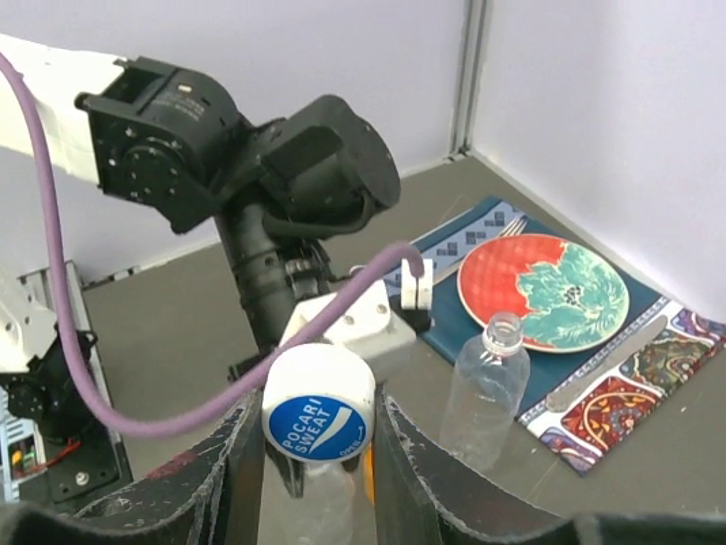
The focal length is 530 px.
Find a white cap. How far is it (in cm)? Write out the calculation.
Pixel: (317, 400)
Endpoints: (318, 344), (318, 461)
Apparent size = 461 - 344 = 117 px
True size ~ 3.1 cm
Depth = focal length * true size / apparent size = 530 * 3.1 / 117 = 14.0 cm
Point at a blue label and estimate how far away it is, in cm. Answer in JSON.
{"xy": [317, 428], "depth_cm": 13.4}
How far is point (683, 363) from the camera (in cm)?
63.3
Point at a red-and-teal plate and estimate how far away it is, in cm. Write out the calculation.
Pixel: (568, 295)
Endpoints: (469, 255), (619, 328)
Apparent size = sqrt((619 - 469)**2 + (328 - 255)**2) = 167 px
True size ~ 21.6 cm
Depth = focal length * true size / apparent size = 530 * 21.6 / 167 = 68.6 cm
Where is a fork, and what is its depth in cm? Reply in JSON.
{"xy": [517, 224], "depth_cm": 81.9}
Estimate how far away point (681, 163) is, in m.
0.662
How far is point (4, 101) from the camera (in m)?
0.312
